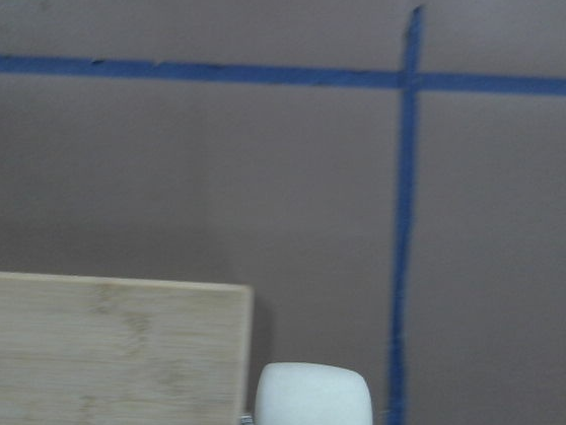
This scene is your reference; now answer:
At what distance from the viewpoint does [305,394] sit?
0.140 m

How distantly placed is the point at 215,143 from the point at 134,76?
0.187 feet

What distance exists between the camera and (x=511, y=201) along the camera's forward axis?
0.827ft

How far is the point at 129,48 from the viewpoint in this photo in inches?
9.99

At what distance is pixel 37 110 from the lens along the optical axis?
0.250 metres

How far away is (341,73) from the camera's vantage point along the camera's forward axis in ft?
0.837

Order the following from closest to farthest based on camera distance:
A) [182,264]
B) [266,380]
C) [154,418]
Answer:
[266,380]
[154,418]
[182,264]

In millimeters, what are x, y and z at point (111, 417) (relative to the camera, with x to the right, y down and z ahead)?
(-80, 96, 218)

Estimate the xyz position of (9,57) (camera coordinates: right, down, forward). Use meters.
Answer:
(-0.147, -0.084, 0.252)

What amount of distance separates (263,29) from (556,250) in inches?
7.68

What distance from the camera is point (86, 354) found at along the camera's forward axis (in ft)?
0.722

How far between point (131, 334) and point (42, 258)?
66mm

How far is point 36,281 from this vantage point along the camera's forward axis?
22.3 cm

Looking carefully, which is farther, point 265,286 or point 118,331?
point 265,286

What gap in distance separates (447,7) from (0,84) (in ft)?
0.804

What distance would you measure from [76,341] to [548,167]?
0.840 ft

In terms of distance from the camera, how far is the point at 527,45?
0.851 ft

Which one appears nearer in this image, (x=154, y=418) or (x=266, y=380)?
(x=266, y=380)

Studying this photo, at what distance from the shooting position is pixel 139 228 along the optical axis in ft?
0.802

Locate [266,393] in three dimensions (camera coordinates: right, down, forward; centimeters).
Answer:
(-0.5, 5.5, 14.2)

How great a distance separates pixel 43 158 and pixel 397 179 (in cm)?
18.7

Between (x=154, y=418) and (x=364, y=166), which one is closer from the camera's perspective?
(x=154, y=418)

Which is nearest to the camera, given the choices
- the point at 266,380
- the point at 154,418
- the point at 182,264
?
the point at 266,380
